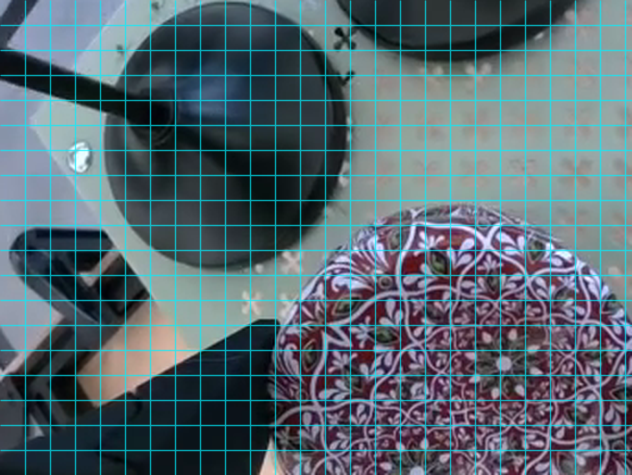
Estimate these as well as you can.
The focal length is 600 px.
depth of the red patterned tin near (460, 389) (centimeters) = 9.0
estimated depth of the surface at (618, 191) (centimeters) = 11.8
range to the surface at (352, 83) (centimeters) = 14.3
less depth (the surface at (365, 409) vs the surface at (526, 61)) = surface at (365, 409)
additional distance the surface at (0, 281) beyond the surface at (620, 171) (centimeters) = 145.7
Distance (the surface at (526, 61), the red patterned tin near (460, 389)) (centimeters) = 7.6
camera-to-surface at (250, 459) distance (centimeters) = 9.3
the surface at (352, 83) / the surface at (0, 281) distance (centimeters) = 163.8
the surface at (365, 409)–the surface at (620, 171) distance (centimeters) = 7.4
